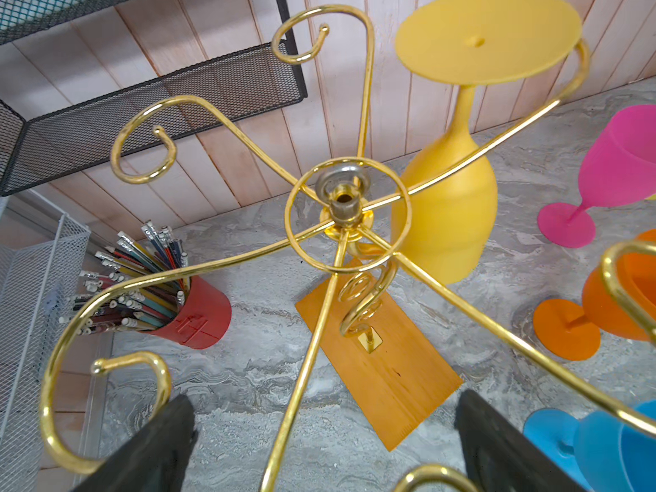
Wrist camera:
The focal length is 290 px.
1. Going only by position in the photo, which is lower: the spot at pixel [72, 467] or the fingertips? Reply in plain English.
The spot at pixel [72, 467] is lower in the photo.
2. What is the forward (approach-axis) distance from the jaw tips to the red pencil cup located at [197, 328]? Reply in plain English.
Close to 0.243 m.
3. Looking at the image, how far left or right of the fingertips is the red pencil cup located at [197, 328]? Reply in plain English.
Just about 0.168 m to the left.
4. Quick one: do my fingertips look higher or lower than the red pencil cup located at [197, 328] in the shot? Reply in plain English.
In the shot, the fingertips appear lower than the red pencil cup located at [197, 328].
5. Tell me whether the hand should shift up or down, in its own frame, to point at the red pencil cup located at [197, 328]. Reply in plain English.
It's down in the gripper's frame.
